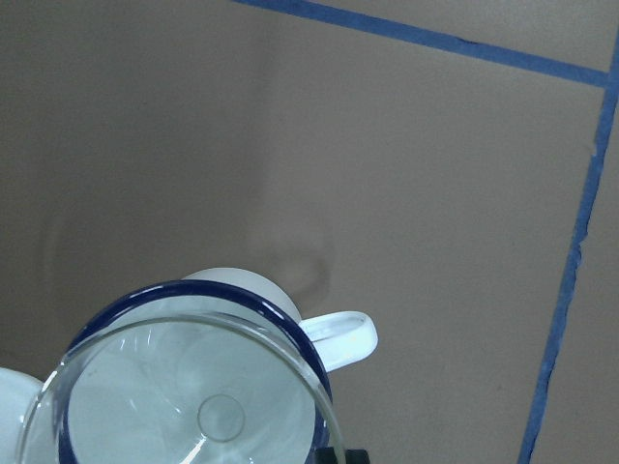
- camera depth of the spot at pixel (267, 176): 27.0 centimeters.
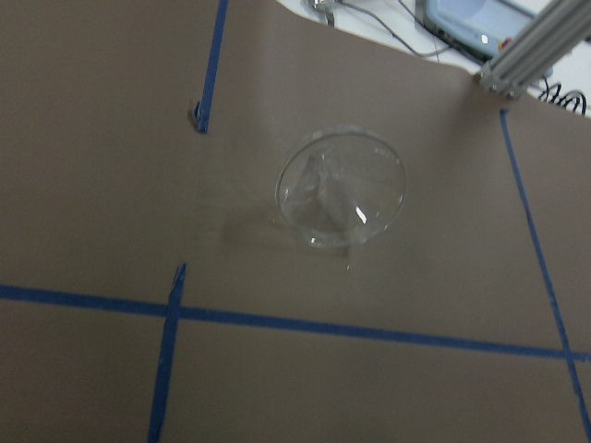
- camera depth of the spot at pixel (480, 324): 41.9 centimeters.
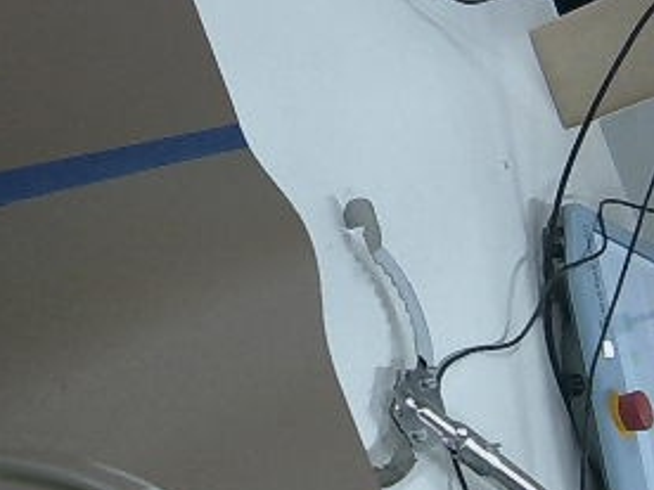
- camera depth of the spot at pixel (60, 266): 32.8 centimeters.
